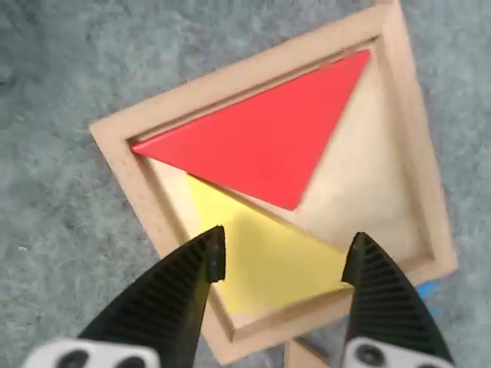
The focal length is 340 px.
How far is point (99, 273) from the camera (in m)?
0.150
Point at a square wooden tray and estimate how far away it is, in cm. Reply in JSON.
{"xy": [142, 195], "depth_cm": 13.4}
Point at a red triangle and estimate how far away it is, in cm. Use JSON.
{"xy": [265, 138], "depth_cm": 13.8}
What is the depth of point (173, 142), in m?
0.133
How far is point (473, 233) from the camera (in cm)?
17.1
